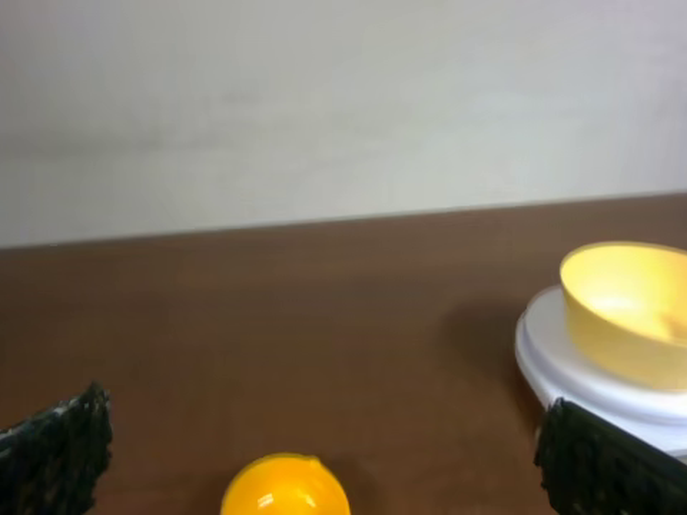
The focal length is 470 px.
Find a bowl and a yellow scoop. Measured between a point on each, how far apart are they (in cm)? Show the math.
Bowl: at (673, 316), depth ~ 33.6 cm
Yellow scoop: at (285, 485), depth ~ 25.1 cm
Gap across the image ~ 28.6 cm
Depth gap = 33.6 - 25.1 = 8.5 cm
Total distance = sqrt(gap across the image**2 + depth gap**2) = sqrt(28.6**2 + 8.5**2) = 29.8 cm
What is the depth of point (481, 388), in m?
0.345
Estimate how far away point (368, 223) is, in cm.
61.7
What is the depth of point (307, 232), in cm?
60.3
